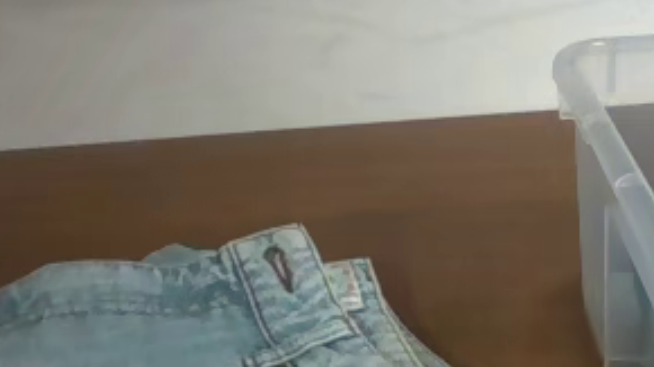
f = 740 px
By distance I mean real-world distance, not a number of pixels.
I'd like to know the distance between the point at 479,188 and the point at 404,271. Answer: It comes to 10.7 centimeters.
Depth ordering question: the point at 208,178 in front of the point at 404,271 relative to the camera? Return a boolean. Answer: False
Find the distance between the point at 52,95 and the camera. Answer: It's 65.1 centimeters away.
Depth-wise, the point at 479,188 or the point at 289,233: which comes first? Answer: The point at 289,233.
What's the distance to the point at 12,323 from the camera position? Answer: Approximately 35.1 centimeters.
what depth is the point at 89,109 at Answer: It's about 65.2 centimeters away.
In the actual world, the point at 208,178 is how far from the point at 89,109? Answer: Estimated: 14.3 centimeters.
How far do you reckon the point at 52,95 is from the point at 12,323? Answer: 33.8 centimeters
